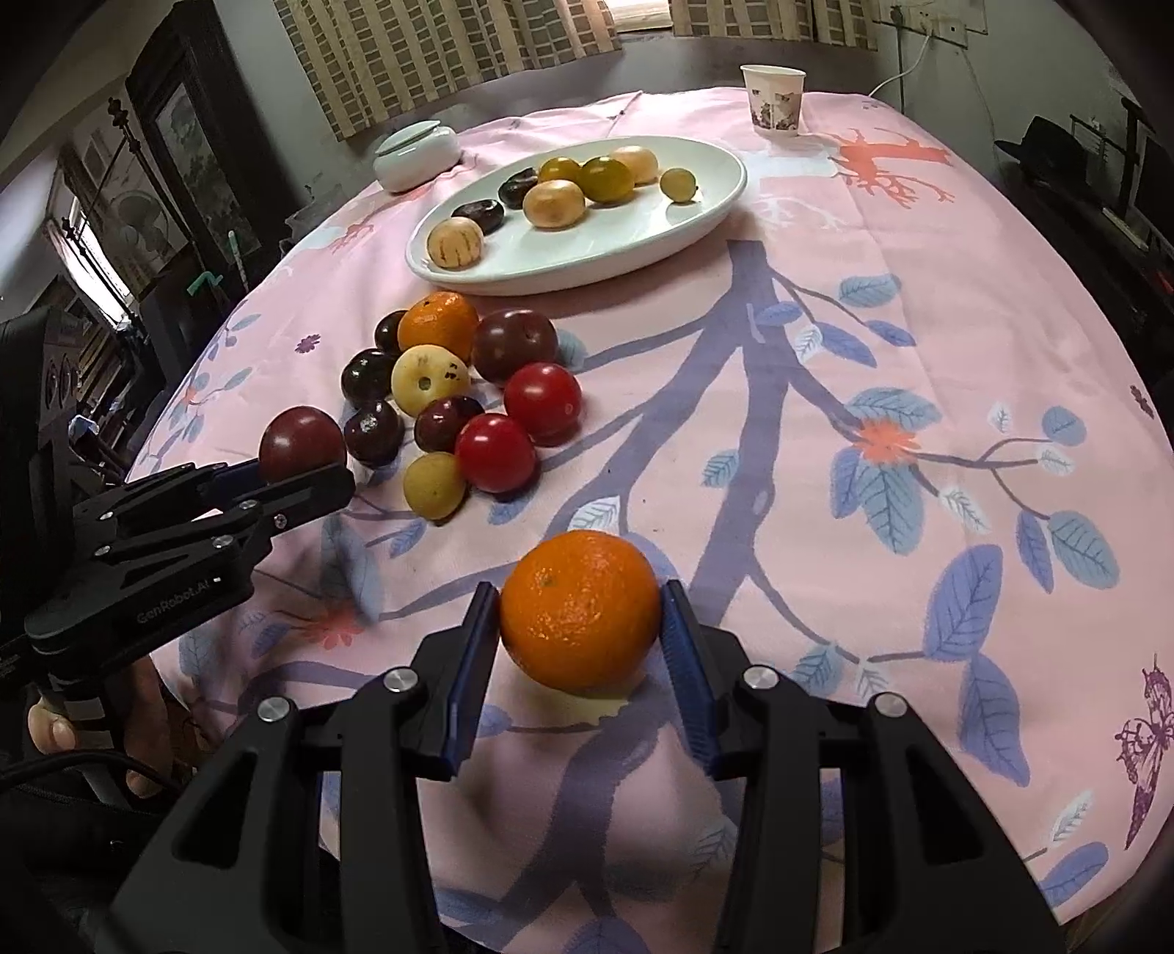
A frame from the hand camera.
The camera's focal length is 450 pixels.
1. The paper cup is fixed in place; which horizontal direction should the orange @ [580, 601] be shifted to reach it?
right
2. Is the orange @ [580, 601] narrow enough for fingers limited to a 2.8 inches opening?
Yes
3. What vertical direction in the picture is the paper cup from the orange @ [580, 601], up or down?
up
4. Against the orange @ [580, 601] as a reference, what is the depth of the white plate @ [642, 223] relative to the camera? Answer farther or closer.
farther
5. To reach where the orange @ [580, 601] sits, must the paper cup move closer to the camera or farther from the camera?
closer
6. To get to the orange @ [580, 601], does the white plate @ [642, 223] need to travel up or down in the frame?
down
